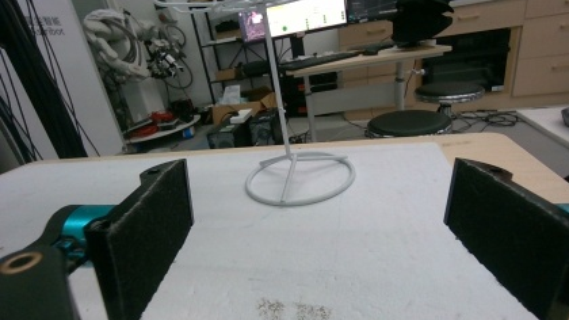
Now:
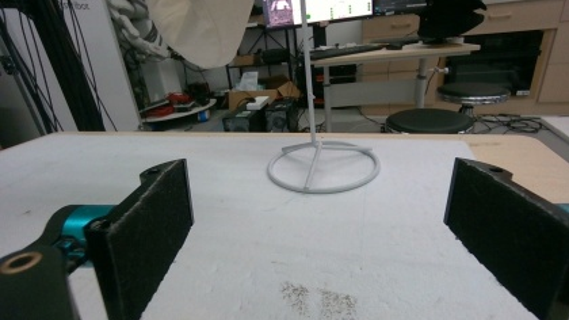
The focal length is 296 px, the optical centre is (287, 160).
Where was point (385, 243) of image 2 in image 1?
[359, 250]
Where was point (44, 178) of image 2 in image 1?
[18, 211]
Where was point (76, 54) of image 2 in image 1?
[52, 80]
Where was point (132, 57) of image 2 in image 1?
[111, 79]
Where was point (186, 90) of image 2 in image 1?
[169, 108]
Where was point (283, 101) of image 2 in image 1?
[267, 112]
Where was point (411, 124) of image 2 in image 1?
[391, 126]
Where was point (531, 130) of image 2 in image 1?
[508, 124]
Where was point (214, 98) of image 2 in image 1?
[198, 114]
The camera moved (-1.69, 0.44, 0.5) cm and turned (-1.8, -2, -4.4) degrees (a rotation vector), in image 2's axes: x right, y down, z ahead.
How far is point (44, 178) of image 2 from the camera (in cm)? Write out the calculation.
Match in image 1: (18, 211)
Lens distortion: small
Corrected for the turn = (18, 211) rotated by (1.8, 2, 4.4) degrees = (35, 180)
Disparity in x = 35 - 44 = -9 px, too small to triangulate
Depth ≈ 41.8 cm
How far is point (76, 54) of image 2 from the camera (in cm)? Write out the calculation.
Match in image 1: (52, 80)
Lens distortion: small
Corrected for the turn = (52, 80) rotated by (1.8, 2, 4.4) degrees = (73, 55)
Disparity in x = 73 - 76 = -3 px, too small to triangulate
Depth ≈ 126.1 cm
